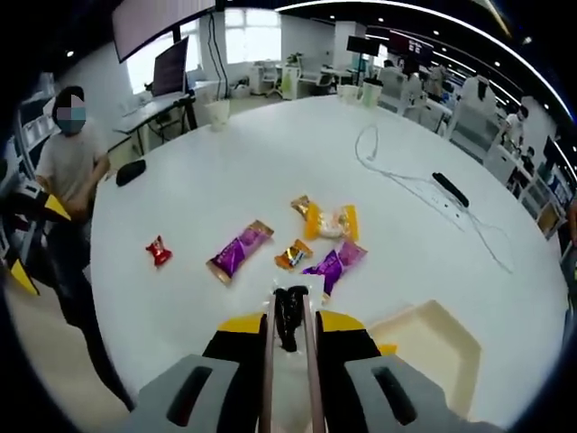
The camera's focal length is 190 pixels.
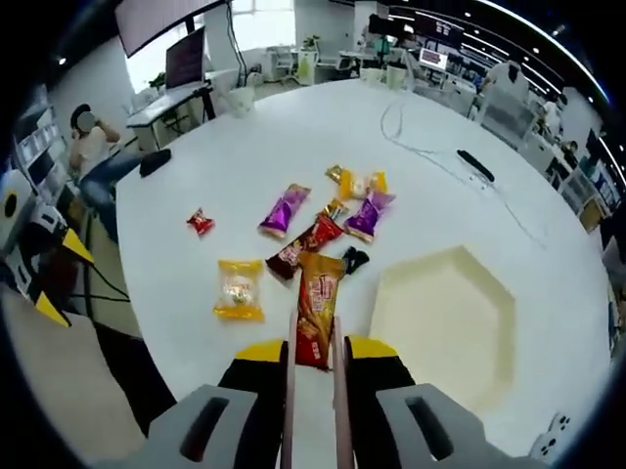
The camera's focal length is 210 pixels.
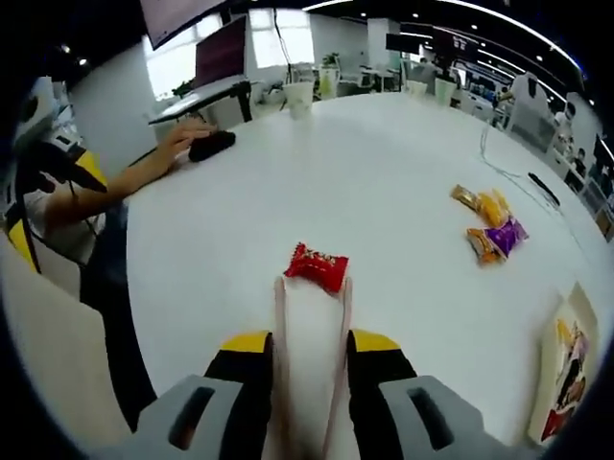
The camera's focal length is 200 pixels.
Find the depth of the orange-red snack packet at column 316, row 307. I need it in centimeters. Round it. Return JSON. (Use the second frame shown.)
{"value_cm": 13}
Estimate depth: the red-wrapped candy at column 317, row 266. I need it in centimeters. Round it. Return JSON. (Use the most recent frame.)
{"value_cm": 15}
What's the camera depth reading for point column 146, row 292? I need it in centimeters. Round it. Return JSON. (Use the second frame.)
{"value_cm": 21}
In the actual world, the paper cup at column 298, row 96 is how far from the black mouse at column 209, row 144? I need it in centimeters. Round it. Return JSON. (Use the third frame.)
{"value_cm": 23}
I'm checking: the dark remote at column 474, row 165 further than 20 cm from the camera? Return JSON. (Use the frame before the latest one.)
{"value": true}
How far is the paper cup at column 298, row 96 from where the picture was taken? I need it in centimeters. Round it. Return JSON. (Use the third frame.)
{"value_cm": 39}
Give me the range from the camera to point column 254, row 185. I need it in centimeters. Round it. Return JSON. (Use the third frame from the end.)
{"value_cm": 32}
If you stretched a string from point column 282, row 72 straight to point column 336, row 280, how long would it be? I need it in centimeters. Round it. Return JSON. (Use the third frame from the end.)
{"value_cm": 406}
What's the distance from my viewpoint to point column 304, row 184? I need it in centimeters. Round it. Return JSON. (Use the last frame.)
{"value_cm": 23}
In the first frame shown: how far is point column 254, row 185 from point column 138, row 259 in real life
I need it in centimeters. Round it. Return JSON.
{"value_cm": 23}
